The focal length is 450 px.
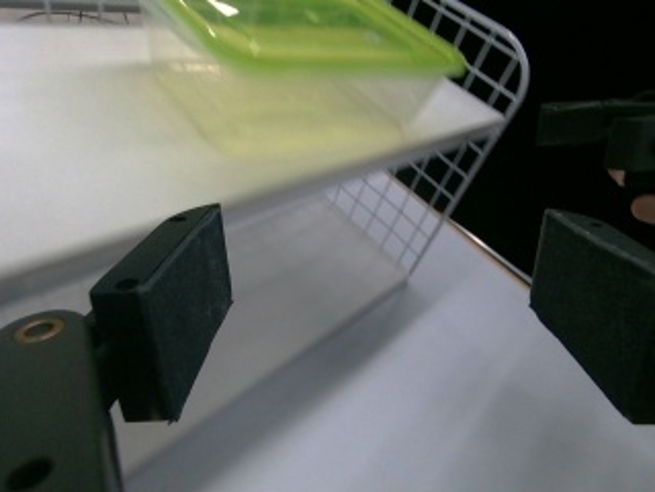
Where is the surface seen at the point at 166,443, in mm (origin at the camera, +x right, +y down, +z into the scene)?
(-102, 126, 289)

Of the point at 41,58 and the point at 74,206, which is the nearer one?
the point at 74,206

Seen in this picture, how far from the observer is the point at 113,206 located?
161mm

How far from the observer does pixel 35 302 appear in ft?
1.061

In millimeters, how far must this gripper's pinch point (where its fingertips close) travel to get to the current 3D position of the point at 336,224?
391

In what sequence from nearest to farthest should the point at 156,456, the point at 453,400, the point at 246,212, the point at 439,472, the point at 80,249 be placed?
1. the point at 80,249
2. the point at 246,212
3. the point at 156,456
4. the point at 439,472
5. the point at 453,400

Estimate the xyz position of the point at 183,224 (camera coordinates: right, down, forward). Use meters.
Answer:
(-0.030, -0.005, 0.096)

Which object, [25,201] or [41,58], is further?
[41,58]

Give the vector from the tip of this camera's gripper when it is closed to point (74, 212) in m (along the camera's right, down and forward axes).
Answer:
(-0.096, -0.007, 0.047)

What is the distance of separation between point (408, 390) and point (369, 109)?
0.249m

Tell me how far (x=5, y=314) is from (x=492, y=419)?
38.6 centimetres

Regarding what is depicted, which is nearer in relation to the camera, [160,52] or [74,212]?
[74,212]

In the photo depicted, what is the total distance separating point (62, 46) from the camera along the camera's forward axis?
0.752 feet

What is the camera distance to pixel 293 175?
20.3 cm

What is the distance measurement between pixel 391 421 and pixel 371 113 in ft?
0.798

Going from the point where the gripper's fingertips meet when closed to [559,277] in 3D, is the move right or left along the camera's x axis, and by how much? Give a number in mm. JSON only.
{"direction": "right", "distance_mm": 42}

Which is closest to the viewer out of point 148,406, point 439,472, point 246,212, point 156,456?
point 148,406

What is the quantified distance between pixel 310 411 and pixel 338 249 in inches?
7.05

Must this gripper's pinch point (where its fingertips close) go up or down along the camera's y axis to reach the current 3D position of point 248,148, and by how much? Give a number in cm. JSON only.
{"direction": "up", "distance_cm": 3.9}

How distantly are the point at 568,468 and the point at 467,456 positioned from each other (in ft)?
0.334

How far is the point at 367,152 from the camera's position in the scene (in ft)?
0.764

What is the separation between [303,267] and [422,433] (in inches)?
7.15

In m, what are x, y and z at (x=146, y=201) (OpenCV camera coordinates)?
(-0.066, -0.016, 0.166)

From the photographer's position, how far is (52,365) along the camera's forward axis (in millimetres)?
62

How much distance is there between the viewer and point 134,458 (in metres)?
0.275

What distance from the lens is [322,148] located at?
225 millimetres

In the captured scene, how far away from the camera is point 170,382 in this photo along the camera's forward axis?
3.05 inches
